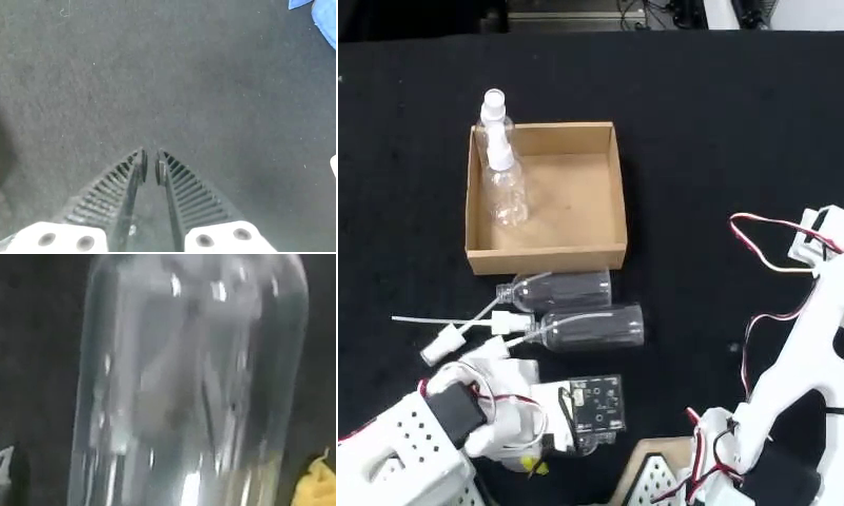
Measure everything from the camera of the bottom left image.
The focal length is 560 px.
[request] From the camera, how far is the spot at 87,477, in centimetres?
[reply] about 13.8 centimetres
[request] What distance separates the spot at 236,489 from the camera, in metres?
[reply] about 0.135 metres
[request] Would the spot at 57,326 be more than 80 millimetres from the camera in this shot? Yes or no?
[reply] yes
